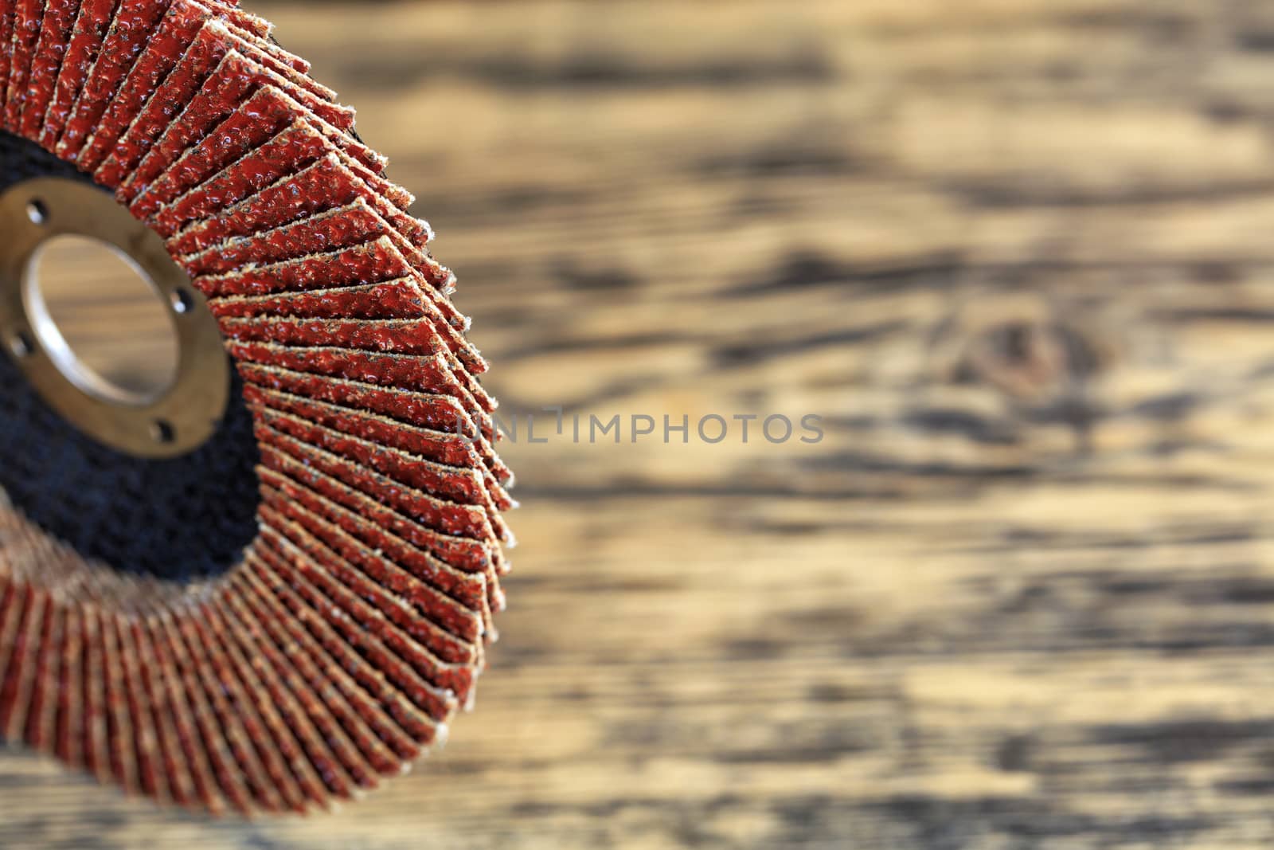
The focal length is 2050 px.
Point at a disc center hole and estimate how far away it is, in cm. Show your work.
Pixel: (102, 320)
Opposite edges: (41, 244), (163, 394)
Size in the image = √((163 - 41)² + (394 - 244)²) = 193 px
True size ≈ 2.2 cm
Depth = focal length × true size / size in the image = 2050 × 2.2 / 193 = 23.4 cm
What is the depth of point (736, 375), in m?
0.228
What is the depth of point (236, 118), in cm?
14.7
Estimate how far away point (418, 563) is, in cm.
15.5
